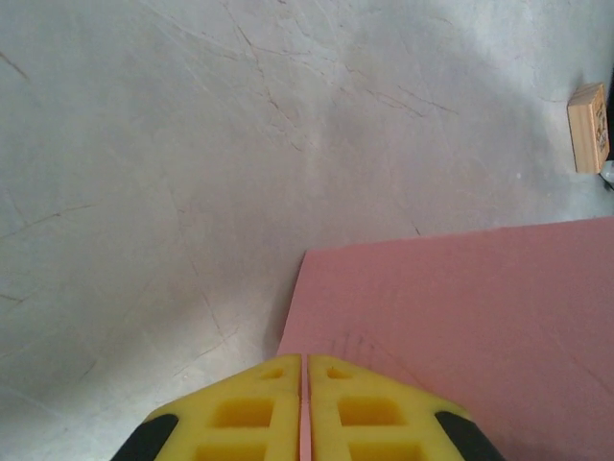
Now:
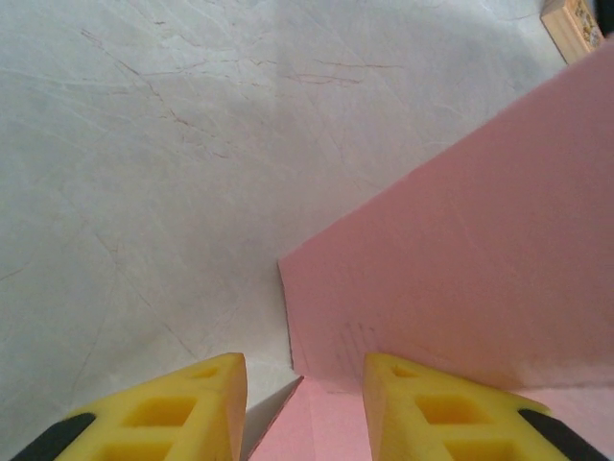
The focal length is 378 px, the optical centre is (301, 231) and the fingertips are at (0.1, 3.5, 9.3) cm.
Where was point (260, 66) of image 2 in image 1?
[351, 74]
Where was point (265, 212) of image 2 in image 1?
[316, 212]
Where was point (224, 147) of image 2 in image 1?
[301, 140]
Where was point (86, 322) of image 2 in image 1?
[137, 273]
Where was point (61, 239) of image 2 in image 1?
[139, 185]
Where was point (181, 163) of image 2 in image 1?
[262, 144]
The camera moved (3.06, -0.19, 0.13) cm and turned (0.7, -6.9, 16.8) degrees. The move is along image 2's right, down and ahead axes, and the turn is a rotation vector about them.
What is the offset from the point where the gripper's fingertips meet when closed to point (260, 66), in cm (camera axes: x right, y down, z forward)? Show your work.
Same point in image 1: (351, 74)
Lens distortion: small
Without the rotation = (351, 74) rotated by (-0.7, 6.9, -16.8) degrees = (349, 62)
Parallax in x = 349 - 260 = 89 px
Pixels from centre = 349 - 301 = 48 px
Depth = (focal length * move right - pixels from centre * move ahead) / parallax = (378 * 3.06 - 48 * 0.13) / 89 = (1156.68 - 6.24) / 89 = 1150.44 / 89 = 12.9 cm
Right of the camera = (x - centre x) * depth / focal length = (260 - 301) * 12.9 / 378 = -1.4 cm
Down from the camera = (y - centre y) * depth / focal length = (66 - 231) * 12.9 / 378 = -5.6 cm
From the fingertips = (right, down, depth) - fingertips = (-1.4, -5.6, 12.9) - (0.1, 3.5, 9.3) = (-1.5, -9.1, 3.6) cm
Is that point where the fingertips would close? no
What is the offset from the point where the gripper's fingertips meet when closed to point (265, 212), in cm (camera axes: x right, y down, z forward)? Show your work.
Same point in image 1: (316, 212)
Lens distortion: small
Without the rotation = (316, 212) rotated by (-0.7, 6.9, -16.8) degrees = (356, 206)
Parallax in x = 356 - 265 = 91 px
Pixels from centre = 356 - 301 = 55 px
Depth = (focal length * move right - pixels from centre * move ahead) / parallax = (378 * 3.06 - 55 * 0.13) / 91 = (1156.68 - 7.15) / 91 = 1149.53 / 91 = 12.6 cm
Right of the camera = (x - centre x) * depth / focal length = (265 - 301) * 12.6 / 378 = -1.2 cm
Down from the camera = (y - centre y) * depth / focal length = (212 - 231) * 12.6 / 378 = -0.6 cm
From the fingertips = (right, down, depth) - fingertips = (-1.2, -0.6, 12.6) - (0.1, 3.5, 9.3) = (-1.3, -4.1, 3.3) cm
Is that point where the fingertips would close? no
